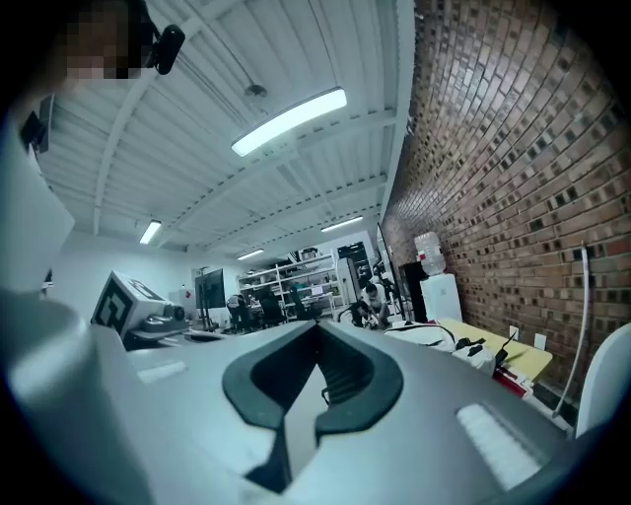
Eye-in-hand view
**Is the gap between the camera and the spot at pixel x=253, y=288 smaller than 3.2 metres? (yes/no)**
no

**I'm wondering how far the spot at pixel x=422, y=168 is from the spot at pixel x=322, y=248. Reply in plain English.**
A string stretched from the spot at pixel x=322, y=248 to the spot at pixel x=422, y=168 would measure 4.15 metres.

**How far is the spot at pixel x=279, y=243 from where the picture was taken? Reply in plain English.**
The distance between the lens and the spot at pixel x=279, y=243 is 4.83 metres.

**closer to camera: the spot at pixel x=422, y=168 or the spot at pixel x=433, y=133? Reply in plain English.**
Of the spot at pixel x=422, y=168 and the spot at pixel x=433, y=133, the camera is closer to the spot at pixel x=433, y=133.

